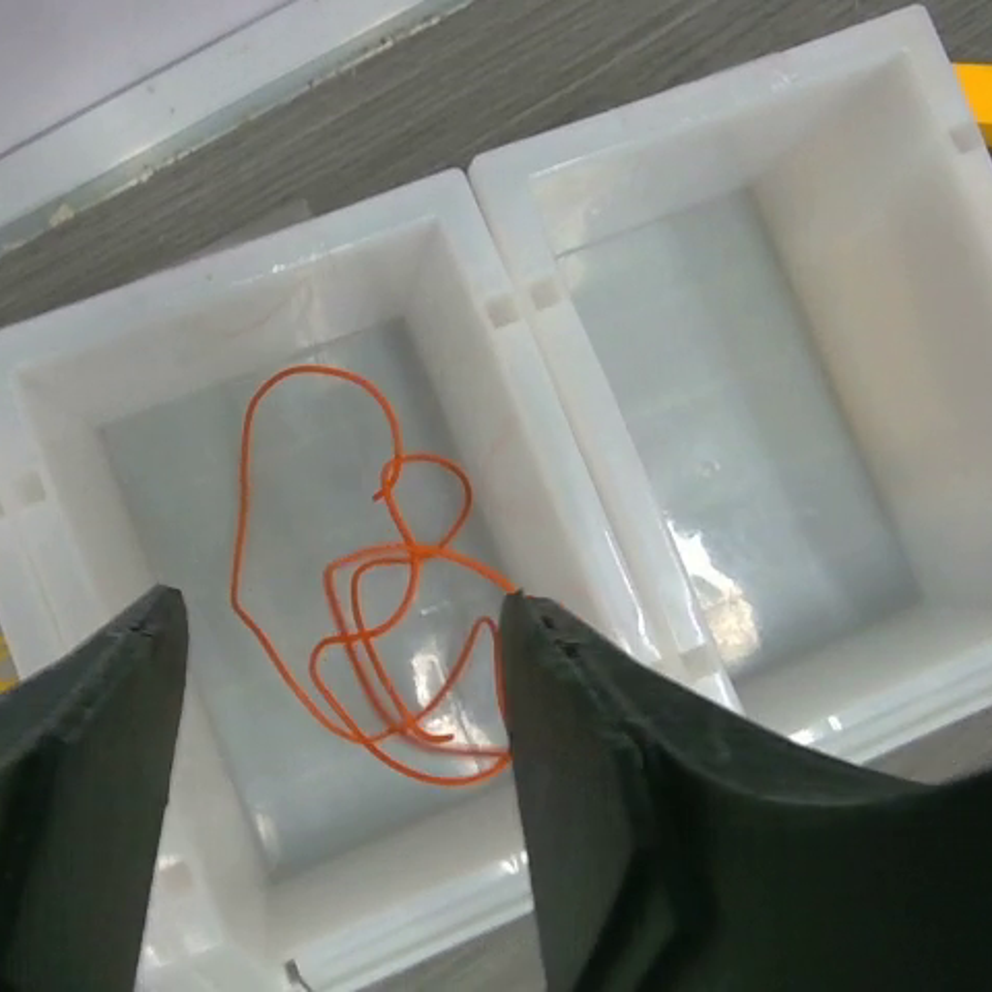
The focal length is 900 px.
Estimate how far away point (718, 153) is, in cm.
23.5
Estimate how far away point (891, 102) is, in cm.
21.9
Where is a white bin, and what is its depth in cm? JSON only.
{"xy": [864, 480], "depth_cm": 28.0}
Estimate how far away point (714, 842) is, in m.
0.06
